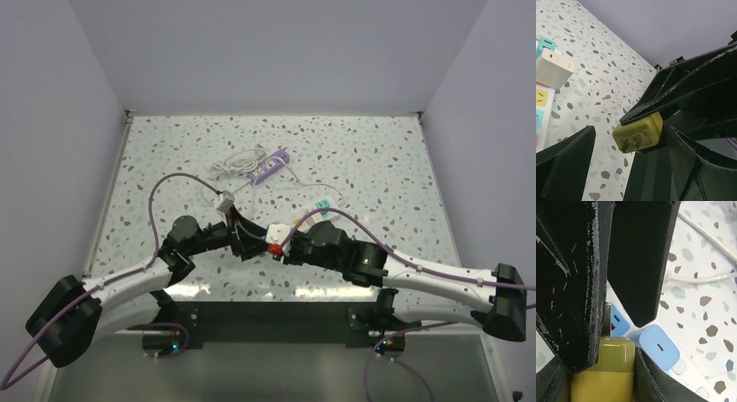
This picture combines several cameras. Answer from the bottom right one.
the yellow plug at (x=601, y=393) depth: 4.6 inches.
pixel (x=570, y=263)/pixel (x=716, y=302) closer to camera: Pixel (x=570, y=263).
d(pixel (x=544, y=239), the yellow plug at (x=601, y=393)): 2.5 inches.
